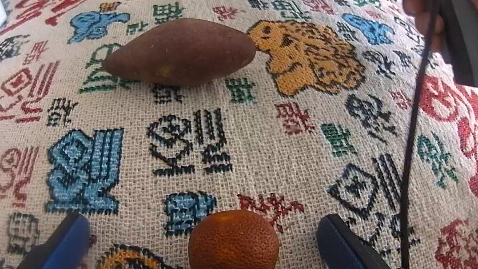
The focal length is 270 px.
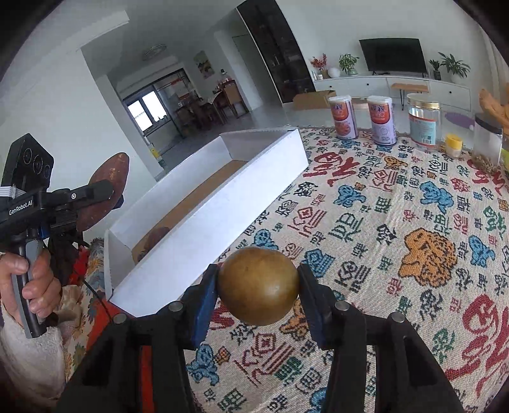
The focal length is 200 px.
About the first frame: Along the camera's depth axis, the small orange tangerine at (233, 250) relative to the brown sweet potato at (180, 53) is closer.
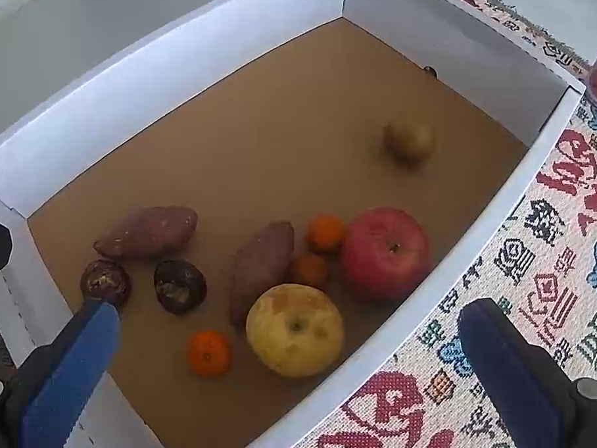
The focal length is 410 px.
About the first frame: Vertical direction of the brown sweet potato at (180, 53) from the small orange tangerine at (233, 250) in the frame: up
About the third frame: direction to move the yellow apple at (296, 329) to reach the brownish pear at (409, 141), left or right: right
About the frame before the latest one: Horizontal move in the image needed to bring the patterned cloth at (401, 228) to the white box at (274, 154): left.
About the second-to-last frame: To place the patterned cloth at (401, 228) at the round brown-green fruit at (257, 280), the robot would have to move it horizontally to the left in the image.
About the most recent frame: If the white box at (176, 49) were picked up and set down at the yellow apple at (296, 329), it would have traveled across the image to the right.
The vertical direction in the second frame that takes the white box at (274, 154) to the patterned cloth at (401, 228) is down.
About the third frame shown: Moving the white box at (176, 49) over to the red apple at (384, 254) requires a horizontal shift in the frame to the right.
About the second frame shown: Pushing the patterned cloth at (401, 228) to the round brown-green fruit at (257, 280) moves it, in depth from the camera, closer
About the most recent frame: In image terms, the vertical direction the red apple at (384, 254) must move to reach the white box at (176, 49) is up.
